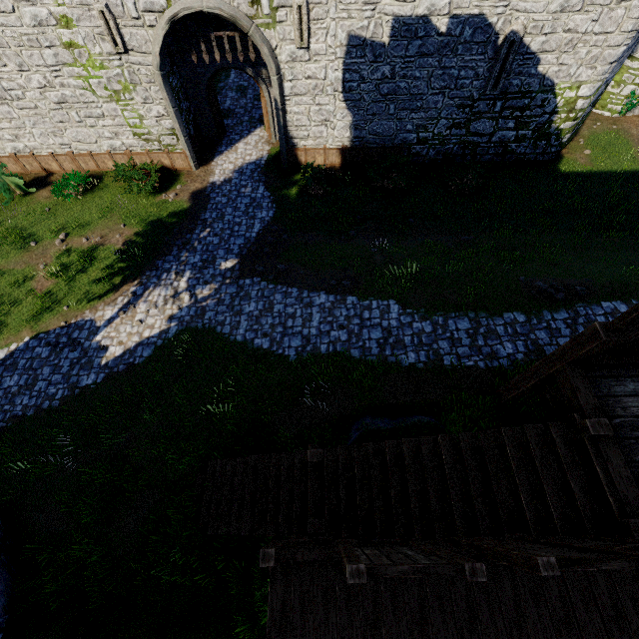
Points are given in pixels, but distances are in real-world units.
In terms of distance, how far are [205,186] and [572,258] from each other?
1714cm

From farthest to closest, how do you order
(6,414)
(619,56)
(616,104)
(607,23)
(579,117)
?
(616,104)
(579,117)
(619,56)
(607,23)
(6,414)

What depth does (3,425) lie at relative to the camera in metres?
10.6

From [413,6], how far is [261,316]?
13.0m

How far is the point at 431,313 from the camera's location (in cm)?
1062

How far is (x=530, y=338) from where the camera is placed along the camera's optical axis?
9.65 meters

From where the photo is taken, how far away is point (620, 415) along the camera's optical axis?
220 inches

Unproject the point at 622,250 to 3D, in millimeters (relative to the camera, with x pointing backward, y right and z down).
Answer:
(-13305, 12619, -2890)

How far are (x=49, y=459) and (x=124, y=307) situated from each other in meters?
5.74

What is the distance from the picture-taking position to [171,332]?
484 inches

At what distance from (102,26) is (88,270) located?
943 cm

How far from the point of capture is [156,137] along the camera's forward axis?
1606 centimetres

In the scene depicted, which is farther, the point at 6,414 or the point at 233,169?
the point at 233,169

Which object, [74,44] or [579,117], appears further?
[579,117]

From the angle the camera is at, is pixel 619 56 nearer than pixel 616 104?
Yes

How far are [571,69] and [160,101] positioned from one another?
18254 mm

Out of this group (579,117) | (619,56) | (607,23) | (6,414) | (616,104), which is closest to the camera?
(6,414)

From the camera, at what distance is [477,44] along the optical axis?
42.8 feet

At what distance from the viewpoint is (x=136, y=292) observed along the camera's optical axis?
13.3 metres

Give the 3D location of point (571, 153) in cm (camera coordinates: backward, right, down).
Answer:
(-1766, 1393, -919)

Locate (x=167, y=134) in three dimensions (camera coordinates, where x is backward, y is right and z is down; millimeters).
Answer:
(-15945, -7599, -9243)

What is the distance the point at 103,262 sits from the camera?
559 inches

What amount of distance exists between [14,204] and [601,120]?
3319cm
